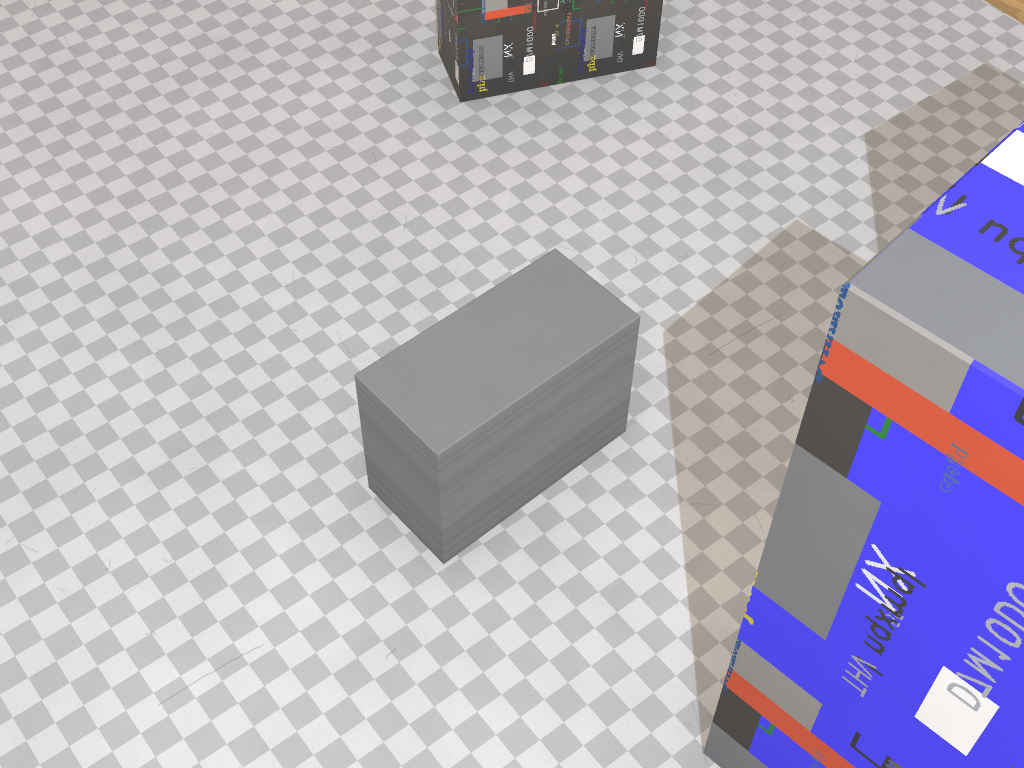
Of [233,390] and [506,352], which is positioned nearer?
[506,352]

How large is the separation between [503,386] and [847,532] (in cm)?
14.8

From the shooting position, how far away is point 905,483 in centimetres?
25.8

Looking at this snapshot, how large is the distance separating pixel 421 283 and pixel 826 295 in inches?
6.21

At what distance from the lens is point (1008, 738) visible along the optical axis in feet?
0.926

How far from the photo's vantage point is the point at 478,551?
442 mm

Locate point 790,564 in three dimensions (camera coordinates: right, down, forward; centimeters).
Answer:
(6.4, 4.1, 30.4)

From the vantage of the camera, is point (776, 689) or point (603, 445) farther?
point (603, 445)

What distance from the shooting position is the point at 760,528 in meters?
0.449

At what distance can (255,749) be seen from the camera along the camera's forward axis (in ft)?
1.304

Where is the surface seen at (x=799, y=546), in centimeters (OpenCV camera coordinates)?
(6.4, 3.6, 29.7)

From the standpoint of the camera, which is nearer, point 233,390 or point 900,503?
point 900,503

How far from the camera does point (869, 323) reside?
24.0 centimetres

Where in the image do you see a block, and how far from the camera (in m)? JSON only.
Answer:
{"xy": [497, 402], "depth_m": 0.402}

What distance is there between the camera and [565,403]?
0.427 metres

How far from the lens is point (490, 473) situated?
0.421m

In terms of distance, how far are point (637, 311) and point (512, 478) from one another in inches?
4.24

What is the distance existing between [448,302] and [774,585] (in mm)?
230
